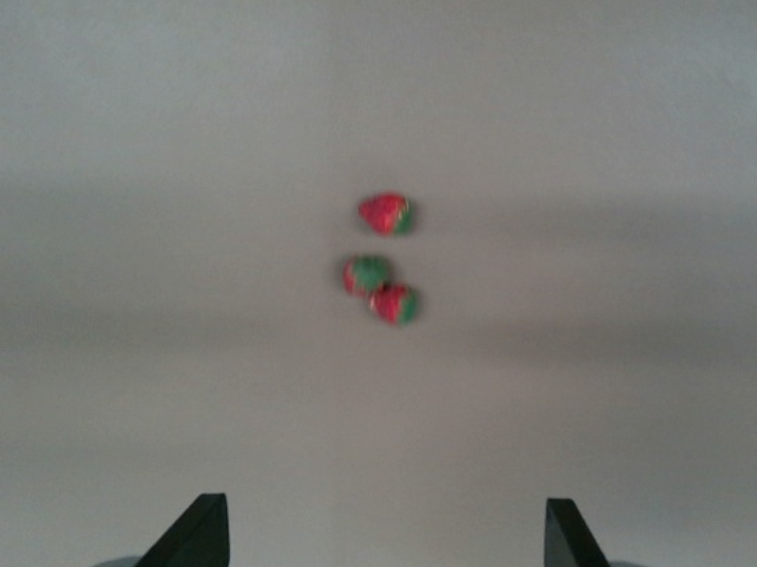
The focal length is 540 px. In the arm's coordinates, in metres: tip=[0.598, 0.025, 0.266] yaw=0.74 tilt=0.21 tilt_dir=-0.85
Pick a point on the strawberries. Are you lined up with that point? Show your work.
Strawberries: at (367, 273)
Going straight down, the gripper lands at: (410, 276)
Gap right in the picture ≈ -0.031 m
Gap up in the picture ≈ 0.007 m
Picture right, in the arm's axes = (cos(yaw), sin(yaw)) = (cos(0.74), sin(0.74)) = (0.738, 0.674)
Picture up, in the arm's axes = (-sin(yaw), cos(yaw)) = (-0.674, 0.738)
Move = gap right * picture right + gap up * picture up = -0.031 * (0.738, 0.674) + 0.007 * (-0.674, 0.738) = (-0.028, -0.016) m
Target = tip + move = (0.598, 0.025) + (-0.028, -0.016) = (0.570, 0.009) m
Distance to move = sqrt((-0.028)^2 + (-0.016)^2) = 0.032 m
Lined up (within 0.02 m)? 0.032 >= 0.02, so no
